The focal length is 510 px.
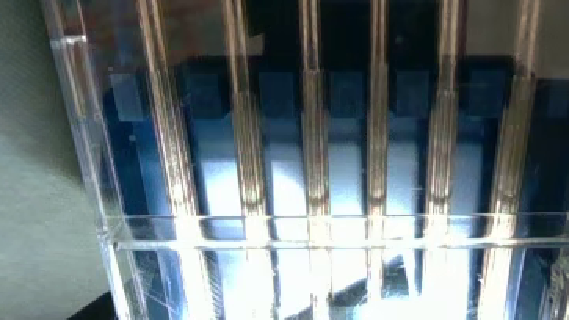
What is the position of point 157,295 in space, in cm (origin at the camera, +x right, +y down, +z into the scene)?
(-2.1, 2.3, 9.1)

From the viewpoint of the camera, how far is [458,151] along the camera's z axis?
74 mm

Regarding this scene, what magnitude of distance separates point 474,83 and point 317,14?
0.080 feet

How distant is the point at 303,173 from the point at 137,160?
2.6 cm

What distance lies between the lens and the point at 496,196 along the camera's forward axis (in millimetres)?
76

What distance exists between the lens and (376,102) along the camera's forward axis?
73mm

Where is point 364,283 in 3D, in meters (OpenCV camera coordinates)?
(0.014, 0.021, 0.086)

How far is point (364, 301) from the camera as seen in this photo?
0.088m

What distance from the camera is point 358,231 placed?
3.22 inches

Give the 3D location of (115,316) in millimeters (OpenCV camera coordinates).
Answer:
(-25, 23, 80)

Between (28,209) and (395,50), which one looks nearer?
(395,50)

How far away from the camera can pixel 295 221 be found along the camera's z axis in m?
0.082

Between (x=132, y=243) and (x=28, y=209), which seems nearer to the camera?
(x=132, y=243)

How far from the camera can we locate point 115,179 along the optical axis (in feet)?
0.273

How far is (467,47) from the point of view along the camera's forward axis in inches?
2.69

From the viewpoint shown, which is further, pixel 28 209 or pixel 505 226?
pixel 28 209

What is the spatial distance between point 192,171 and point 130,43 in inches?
0.83

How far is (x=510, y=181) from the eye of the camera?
0.075 metres

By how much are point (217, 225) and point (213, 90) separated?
0.022m
